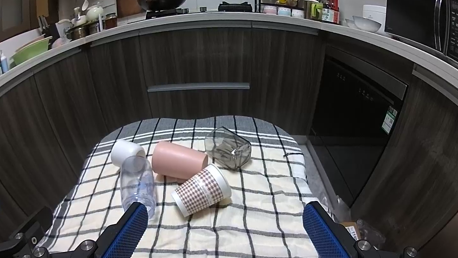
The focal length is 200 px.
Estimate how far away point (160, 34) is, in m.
0.863
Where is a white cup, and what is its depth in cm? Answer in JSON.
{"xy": [123, 148], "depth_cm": 40.4}
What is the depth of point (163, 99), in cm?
110.1
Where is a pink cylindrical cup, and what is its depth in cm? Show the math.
Pixel: (171, 160)
Endpoints: (175, 177), (183, 146)
Size in the image = sqrt((183 - 175)**2 + (177 - 146)**2) = 32 px
Physical size ~ 6.7 cm
Distance from the camera = focal length * physical size / size in the image = 200 * 6.7 / 32 = 41.9 cm
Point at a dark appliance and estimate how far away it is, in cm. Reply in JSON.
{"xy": [359, 104], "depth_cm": 63.1}
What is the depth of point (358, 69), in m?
0.602
